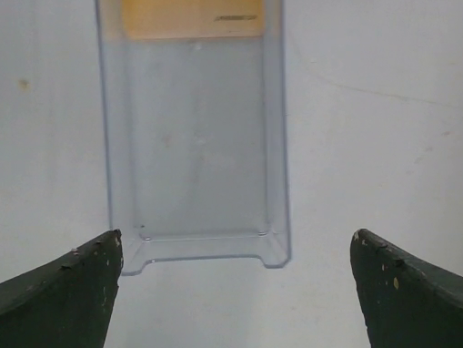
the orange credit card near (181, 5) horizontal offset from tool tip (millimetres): left 35
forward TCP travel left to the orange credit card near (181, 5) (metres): 0.166
